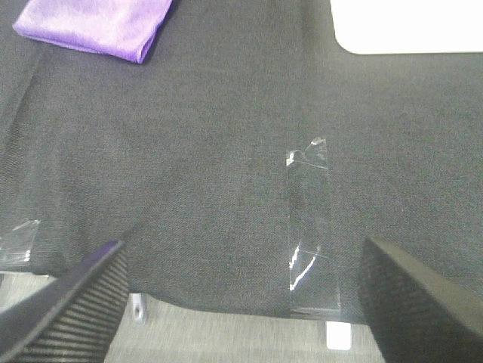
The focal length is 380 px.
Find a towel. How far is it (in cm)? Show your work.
Pixel: (98, 25)
Edge pixels: (16, 31), (156, 31)
Size in pixels = 156 − 16 = 140 px
Real size ≈ 18.7 cm
Depth = focal length × real size / size in pixels = 380 × 18.7 / 140 = 50.8 cm
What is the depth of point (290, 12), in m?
0.51
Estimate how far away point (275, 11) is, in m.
0.52
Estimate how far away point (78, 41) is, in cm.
49.2
